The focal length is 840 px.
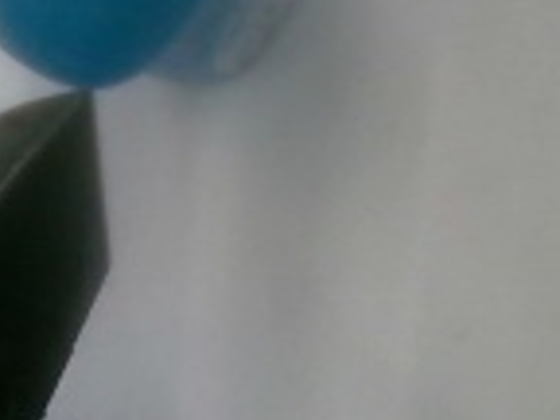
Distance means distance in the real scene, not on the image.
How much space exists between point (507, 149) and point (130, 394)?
169 millimetres

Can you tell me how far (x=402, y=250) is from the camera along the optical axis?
1.029ft

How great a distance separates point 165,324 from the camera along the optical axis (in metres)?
0.326

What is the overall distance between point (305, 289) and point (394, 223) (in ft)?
0.136

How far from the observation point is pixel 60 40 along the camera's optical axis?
150 mm

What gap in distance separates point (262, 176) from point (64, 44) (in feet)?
0.544

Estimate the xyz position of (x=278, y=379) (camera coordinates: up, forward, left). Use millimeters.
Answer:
(-63, 326, 0)

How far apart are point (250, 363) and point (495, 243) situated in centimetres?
10.2

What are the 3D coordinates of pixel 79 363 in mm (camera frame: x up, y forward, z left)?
(-58, 331, 76)

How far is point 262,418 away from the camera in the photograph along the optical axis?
1.079 ft

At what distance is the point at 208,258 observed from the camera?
0.320 m

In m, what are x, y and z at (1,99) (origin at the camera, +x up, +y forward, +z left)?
(0.042, 0.316, 0.104)

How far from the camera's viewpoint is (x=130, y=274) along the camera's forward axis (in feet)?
1.062

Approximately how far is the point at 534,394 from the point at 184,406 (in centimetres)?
13.1

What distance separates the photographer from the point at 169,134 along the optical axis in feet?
1.028

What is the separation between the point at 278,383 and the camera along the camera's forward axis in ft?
1.070

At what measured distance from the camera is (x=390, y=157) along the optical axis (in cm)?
30.8

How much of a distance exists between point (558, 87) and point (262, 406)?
0.531 ft
